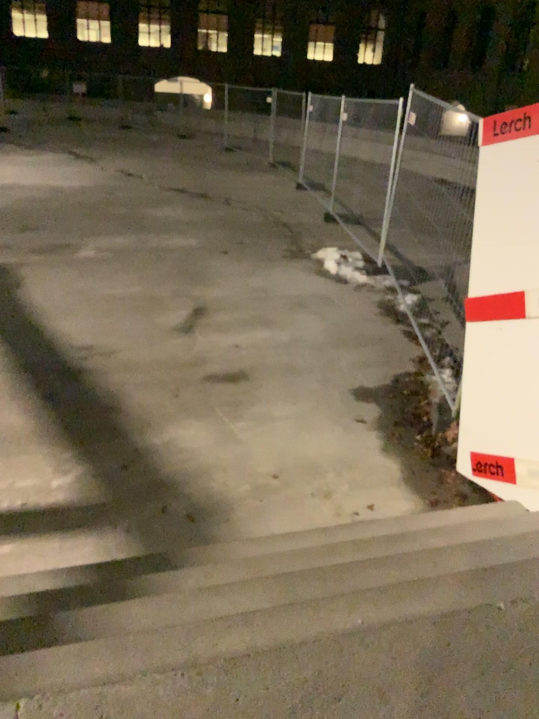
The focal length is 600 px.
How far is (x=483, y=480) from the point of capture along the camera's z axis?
3.54 meters

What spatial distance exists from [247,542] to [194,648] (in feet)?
3.96

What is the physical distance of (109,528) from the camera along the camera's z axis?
3.13 meters

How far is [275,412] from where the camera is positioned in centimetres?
434

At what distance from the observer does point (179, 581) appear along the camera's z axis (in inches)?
94.3

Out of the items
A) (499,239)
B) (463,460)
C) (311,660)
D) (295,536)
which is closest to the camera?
(311,660)

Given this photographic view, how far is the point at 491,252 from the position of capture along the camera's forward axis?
3.41m

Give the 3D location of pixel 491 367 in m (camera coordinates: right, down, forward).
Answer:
(1.29, 0.09, 3.50)

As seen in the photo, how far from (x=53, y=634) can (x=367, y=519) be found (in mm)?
1777

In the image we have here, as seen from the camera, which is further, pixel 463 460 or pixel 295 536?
pixel 463 460

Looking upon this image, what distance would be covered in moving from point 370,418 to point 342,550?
179 cm

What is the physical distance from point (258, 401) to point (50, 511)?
1713mm

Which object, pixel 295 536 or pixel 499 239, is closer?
pixel 295 536

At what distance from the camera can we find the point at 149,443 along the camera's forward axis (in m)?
3.89

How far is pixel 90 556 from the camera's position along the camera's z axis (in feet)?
9.20

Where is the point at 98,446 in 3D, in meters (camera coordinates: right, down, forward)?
(-1.08, 0.60, 3.82)

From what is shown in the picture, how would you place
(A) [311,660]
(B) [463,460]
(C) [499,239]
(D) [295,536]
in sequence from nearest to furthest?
1. (A) [311,660]
2. (D) [295,536]
3. (C) [499,239]
4. (B) [463,460]

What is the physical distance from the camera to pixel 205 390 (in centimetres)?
455

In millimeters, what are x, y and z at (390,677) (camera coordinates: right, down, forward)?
(314, 839, 1556)

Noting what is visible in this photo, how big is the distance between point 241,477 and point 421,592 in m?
1.76

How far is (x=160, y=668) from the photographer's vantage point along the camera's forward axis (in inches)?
64.1

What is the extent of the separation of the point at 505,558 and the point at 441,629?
0.70 m
